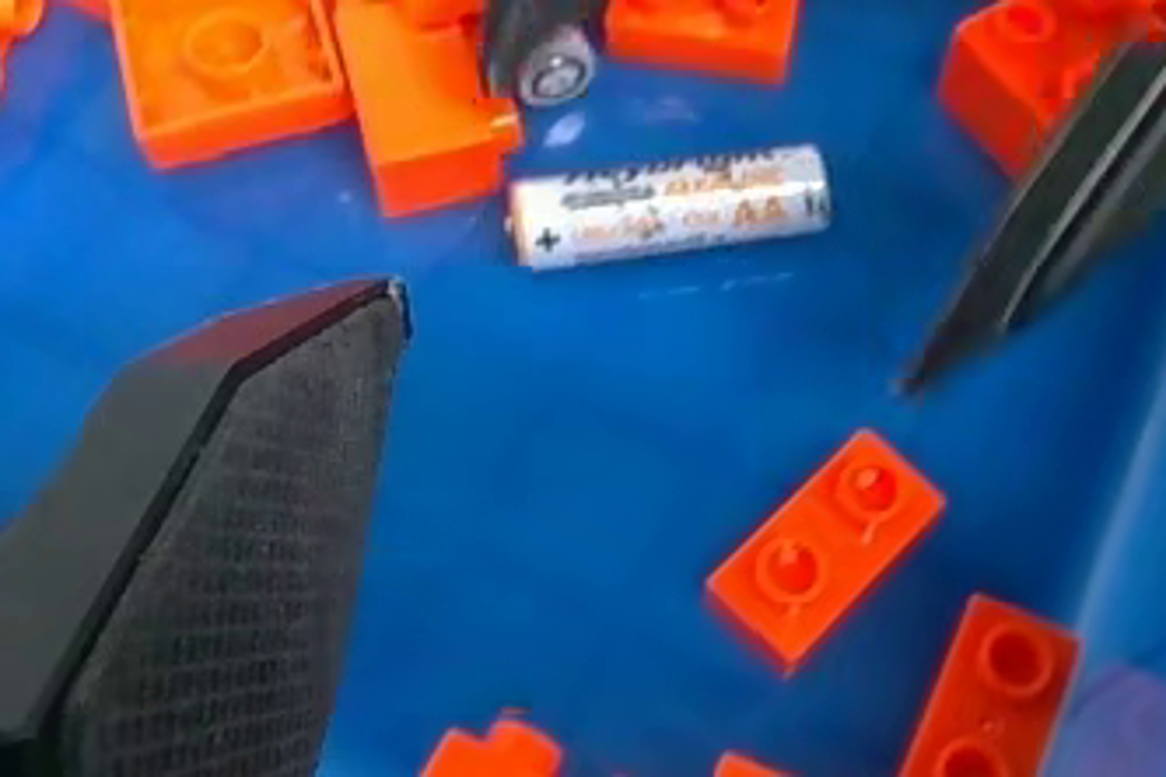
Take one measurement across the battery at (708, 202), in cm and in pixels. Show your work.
Physical size ~ 4.6 cm
Endpoints: (508, 228), (828, 188)
Apparent size = sqrt((828 - 508)**2 + (228 - 188)**2) = 322 px
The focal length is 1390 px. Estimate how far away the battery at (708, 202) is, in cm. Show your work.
Depth = focal length * physical size / apparent size = 1390 * 4.6 / 322 = 19.9 cm
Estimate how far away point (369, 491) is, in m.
0.09
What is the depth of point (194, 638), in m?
0.07
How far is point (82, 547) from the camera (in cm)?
6.3
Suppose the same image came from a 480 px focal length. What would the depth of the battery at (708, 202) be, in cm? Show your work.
Depth = focal length * physical size / apparent size = 480 * 4.6 / 322 = 6.9 cm
